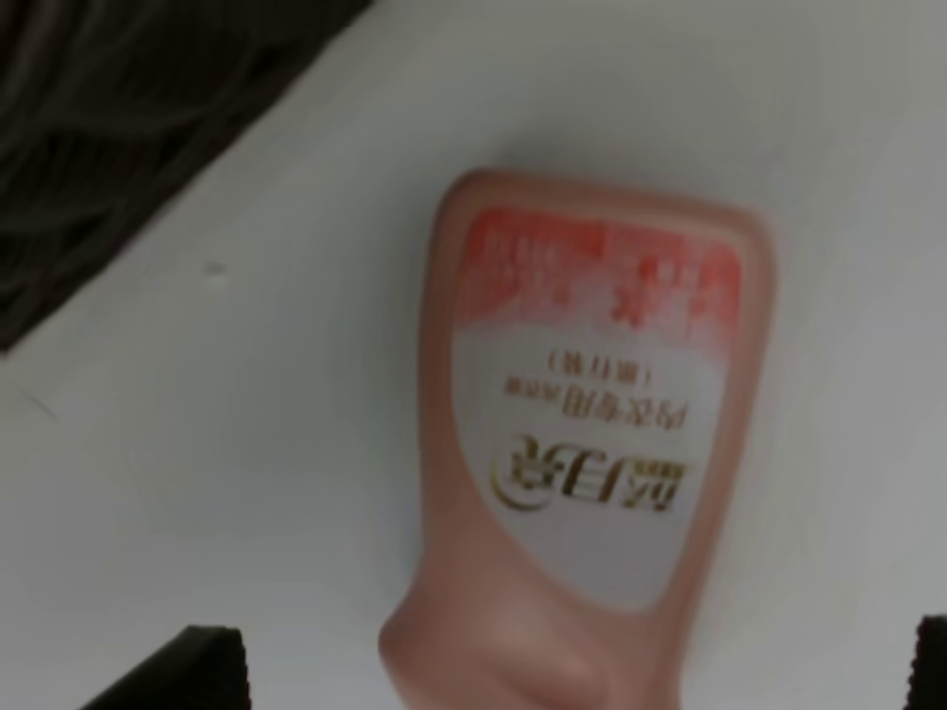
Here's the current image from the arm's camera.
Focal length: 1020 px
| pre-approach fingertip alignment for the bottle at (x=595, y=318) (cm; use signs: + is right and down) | (0.4, -3.1) |
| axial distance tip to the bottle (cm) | 3.8 |
